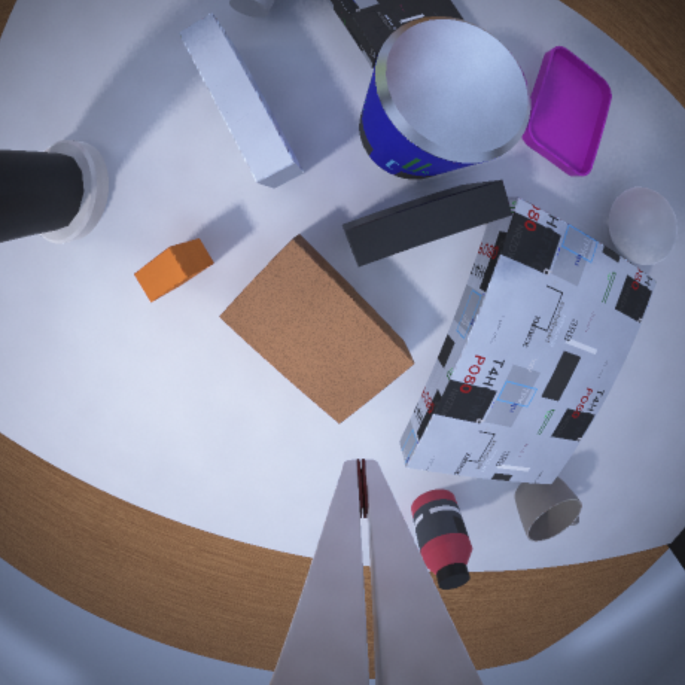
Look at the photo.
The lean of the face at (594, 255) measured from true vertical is 90 degrees.
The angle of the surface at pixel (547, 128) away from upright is 90 degrees.
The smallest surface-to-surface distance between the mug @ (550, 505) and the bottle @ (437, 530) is 3 inches.
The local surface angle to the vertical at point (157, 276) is 90 degrees.
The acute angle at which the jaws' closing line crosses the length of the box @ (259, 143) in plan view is 64 degrees.
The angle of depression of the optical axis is 68 degrees.
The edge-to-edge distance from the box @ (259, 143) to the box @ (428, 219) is 2 inches.
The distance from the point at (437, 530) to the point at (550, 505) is 5 inches.
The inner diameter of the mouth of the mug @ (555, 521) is 3 inches.
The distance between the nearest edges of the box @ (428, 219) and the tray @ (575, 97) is 3 inches.
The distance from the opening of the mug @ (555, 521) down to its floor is 2 inches.
